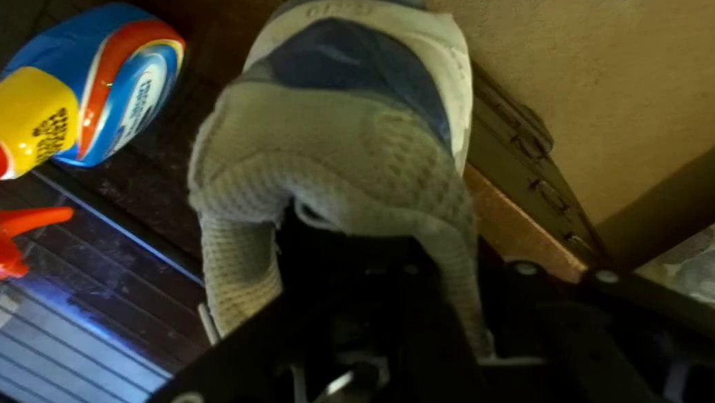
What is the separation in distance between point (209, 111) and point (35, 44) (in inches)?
6.72

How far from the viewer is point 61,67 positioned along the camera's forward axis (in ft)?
1.061

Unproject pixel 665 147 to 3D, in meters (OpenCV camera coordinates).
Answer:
(0.767, -0.135, 1.261)

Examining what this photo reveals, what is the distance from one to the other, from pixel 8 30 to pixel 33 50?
7.24 inches

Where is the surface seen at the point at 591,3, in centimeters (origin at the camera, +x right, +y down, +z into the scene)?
(52.1, -44.0, 111.6)

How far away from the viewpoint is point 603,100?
1218mm

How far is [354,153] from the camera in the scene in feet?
0.387

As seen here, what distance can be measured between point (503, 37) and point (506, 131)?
1.221 feet

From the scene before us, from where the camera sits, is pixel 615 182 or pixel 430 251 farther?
pixel 615 182

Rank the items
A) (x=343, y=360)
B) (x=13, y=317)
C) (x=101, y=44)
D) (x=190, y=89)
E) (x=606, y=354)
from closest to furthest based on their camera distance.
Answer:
(x=606, y=354), (x=343, y=360), (x=101, y=44), (x=190, y=89), (x=13, y=317)

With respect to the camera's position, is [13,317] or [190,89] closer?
[190,89]

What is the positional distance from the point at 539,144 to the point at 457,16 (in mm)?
351

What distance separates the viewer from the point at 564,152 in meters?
1.287

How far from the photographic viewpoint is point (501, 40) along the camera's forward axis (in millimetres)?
1172

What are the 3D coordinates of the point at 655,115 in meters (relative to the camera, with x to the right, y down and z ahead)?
(0.722, -0.210, 1.225)

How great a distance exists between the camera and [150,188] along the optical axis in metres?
0.534

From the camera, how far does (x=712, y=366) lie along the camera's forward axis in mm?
101

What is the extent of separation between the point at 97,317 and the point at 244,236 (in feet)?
1.985

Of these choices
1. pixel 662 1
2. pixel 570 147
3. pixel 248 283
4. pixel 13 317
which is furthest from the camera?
pixel 570 147

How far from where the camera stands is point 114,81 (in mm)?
349

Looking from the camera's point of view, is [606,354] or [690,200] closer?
[606,354]

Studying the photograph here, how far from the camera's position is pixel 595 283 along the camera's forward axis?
0.125 m

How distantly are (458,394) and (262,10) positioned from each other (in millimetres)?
413
